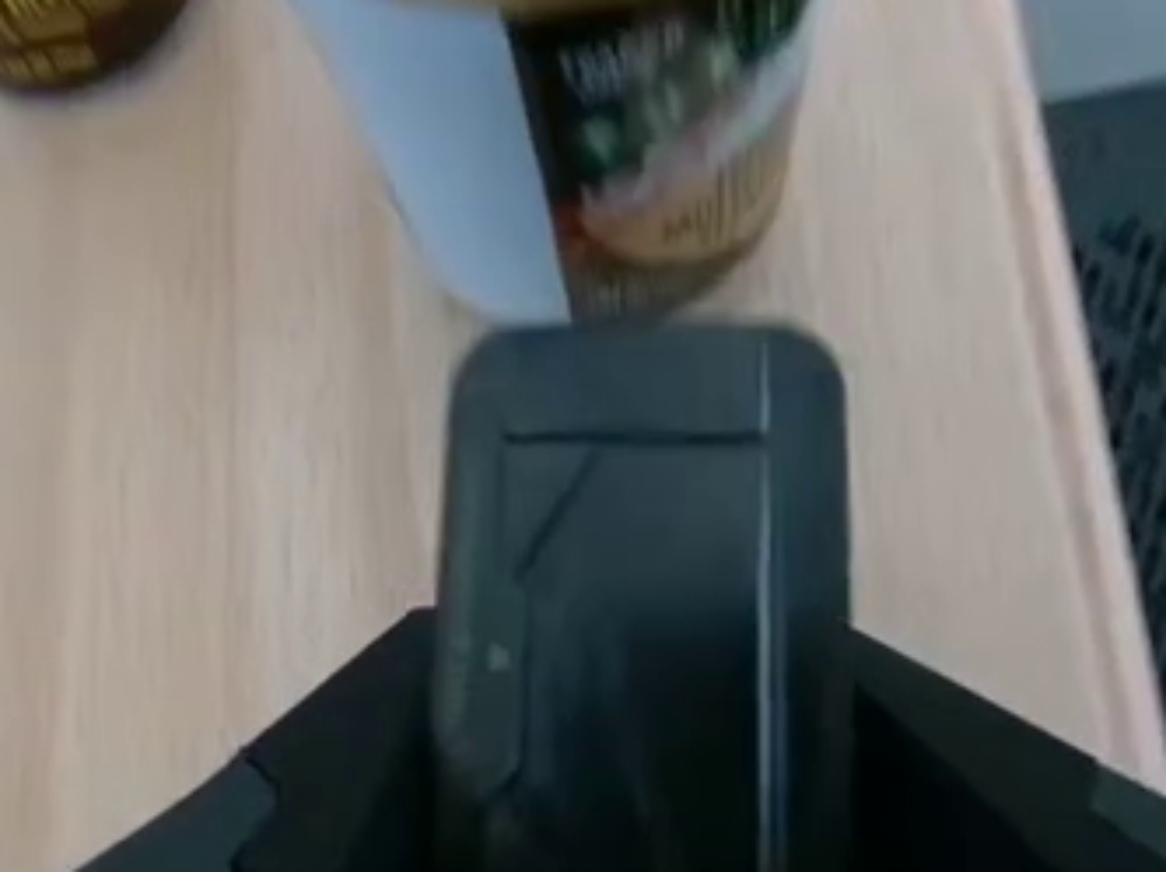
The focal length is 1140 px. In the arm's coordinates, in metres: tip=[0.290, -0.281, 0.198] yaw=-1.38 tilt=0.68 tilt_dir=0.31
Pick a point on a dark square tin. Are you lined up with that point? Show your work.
Dark square tin: pixel (646, 534)
Where the gripper would land if it went straight down: (633, 663)
Error right in the image ≈ 0.001 m
Error up in the image ≈ 0.005 m
Image right, in the arm's axes = (cos(yaw), sin(yaw)) = (cos(-1.38), sin(-1.38)) = (0.190, -0.982)
Image up, in the arm's axes = (-sin(yaw), cos(yaw)) = (0.982, 0.190)
Move = error right · image right + error up · image up = 0.001 · (0.190, -0.982) + 0.005 · (0.982, 0.190) = (0.005, 0.000) m
New position = tip + move = (0.290, -0.281) + (0.005, 0.000) = (0.295, -0.281) m
Distance to move = √(0.005² + 0.000²) = 0.005 m
Lined up (within 0.02 m)? 0.005 < 0.02, so yes
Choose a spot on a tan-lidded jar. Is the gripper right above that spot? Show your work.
Tan-lidded jar: pixel (590, 43)
Where the gripper would land if it went straight down: (633, 663)
Error right in the image ≈ -0.003 m
Error up in the image ≈ 0.049 m
Image right, in the arm's axes = (cos(yaw), sin(yaw)) = (cos(-1.38), sin(-1.38)) = (0.190, -0.982)
Image up, in the arm's axes = (-sin(yaw), cos(yaw)) = (0.982, 0.190)
Move = error right · image right + error up · image up = -0.003 · (0.190, -0.982) + 0.049 · (0.982, 0.190) = (0.048, 0.012) m
New position = tip + move = (0.290, -0.281) + (0.048, 0.012) = (0.338, -0.269) m
Distance to move = √(0.048² + 0.012²) = 0.049 m
Lined up (within 0.02 m)? 0.049 ≥ 0.02, so no
